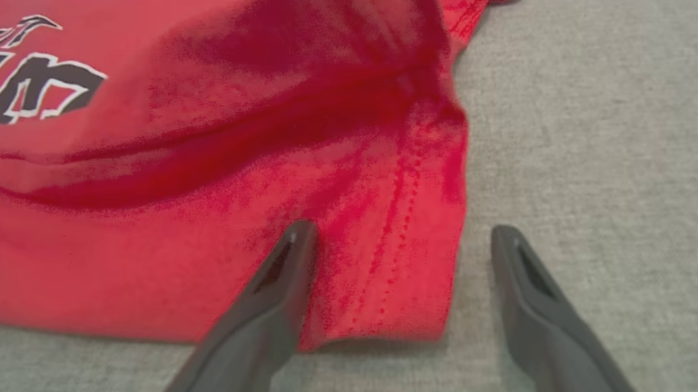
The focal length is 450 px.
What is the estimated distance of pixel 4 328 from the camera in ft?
0.414

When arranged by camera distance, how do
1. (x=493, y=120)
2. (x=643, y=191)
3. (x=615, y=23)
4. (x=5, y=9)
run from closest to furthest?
(x=643, y=191), (x=493, y=120), (x=615, y=23), (x=5, y=9)

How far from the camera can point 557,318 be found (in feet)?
0.243

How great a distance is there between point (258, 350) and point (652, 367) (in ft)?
0.259

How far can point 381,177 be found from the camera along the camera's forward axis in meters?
0.125

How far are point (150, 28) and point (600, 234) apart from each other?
21.1cm

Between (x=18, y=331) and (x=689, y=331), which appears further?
(x=18, y=331)

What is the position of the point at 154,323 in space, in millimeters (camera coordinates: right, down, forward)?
(-47, 31, 114)

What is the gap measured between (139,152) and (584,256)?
12.1 centimetres

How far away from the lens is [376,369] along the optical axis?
0.317 ft

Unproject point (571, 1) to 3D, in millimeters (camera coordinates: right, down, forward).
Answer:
(95, -84, 182)

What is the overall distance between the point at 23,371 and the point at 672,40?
226 millimetres

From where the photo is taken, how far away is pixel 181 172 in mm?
135

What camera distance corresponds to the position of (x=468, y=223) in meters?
0.115

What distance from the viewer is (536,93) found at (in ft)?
0.469

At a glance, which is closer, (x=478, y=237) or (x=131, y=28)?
(x=478, y=237)

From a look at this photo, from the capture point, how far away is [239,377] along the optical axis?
7.1cm

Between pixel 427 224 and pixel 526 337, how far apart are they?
4.1cm

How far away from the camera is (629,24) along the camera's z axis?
0.533 ft

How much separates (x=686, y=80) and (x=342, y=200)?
12.2 cm

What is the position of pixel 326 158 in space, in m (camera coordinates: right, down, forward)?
(-0.006, -0.011, 0.133)

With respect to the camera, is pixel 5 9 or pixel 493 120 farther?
pixel 5 9

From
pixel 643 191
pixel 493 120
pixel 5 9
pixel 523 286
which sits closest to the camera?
pixel 523 286
